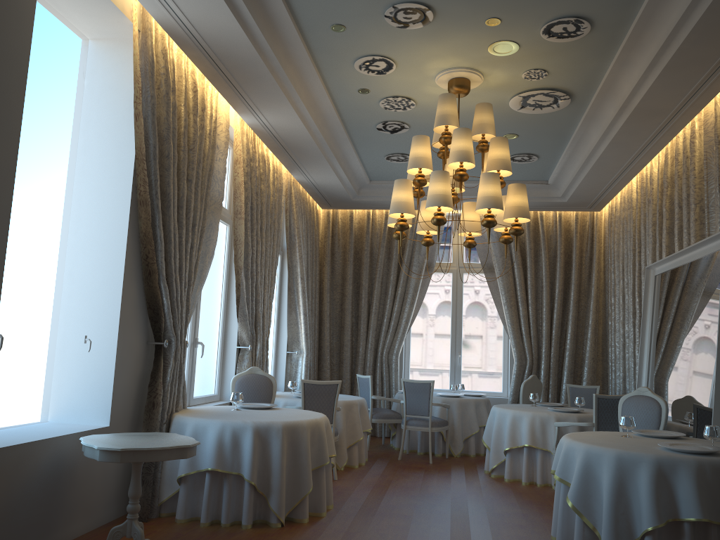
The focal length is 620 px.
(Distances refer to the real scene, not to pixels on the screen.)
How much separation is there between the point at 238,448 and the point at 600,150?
5712 mm

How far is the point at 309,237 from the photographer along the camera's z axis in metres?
10.5

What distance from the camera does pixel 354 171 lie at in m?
9.82

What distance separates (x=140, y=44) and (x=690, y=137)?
19.0 ft

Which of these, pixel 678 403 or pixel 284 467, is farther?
pixel 678 403

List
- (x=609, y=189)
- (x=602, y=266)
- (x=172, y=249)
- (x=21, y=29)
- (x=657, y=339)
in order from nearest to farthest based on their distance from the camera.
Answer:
(x=21, y=29)
(x=172, y=249)
(x=657, y=339)
(x=609, y=189)
(x=602, y=266)

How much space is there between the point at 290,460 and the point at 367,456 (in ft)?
10.9

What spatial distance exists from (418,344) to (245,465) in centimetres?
1304

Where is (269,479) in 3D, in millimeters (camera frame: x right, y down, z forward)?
(-745, 1725, 5141)

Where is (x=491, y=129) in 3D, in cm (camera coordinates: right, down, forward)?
(132, -142, 630)

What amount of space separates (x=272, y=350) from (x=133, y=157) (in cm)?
537

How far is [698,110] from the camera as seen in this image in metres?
6.43

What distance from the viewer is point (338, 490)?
6515mm

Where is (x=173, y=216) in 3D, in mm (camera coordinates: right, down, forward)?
(-1679, -484, 5609)

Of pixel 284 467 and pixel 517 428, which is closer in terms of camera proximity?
pixel 284 467

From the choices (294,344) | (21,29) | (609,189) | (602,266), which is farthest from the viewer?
(602,266)

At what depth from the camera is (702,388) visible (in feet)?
18.7

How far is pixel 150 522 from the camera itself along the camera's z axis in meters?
5.05

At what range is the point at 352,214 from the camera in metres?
11.6

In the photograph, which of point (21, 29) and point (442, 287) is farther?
point (442, 287)

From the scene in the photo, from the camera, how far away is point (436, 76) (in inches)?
254

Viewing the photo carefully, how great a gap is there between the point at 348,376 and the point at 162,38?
6.94 m

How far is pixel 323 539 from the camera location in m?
4.78
